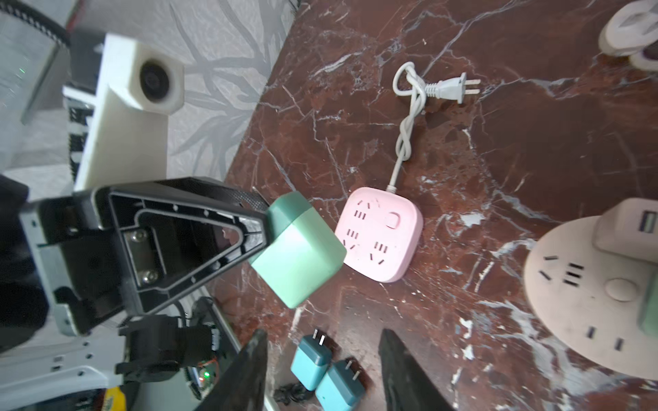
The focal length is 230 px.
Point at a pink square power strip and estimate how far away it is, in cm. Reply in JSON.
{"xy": [380, 223], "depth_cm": 27.9}
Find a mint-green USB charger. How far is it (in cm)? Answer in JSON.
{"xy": [302, 259], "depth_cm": 11.4}
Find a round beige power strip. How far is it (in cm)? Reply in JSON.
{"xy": [586, 286], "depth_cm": 17.0}
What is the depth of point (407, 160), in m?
0.312
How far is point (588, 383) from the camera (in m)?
0.177
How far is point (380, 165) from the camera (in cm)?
33.5
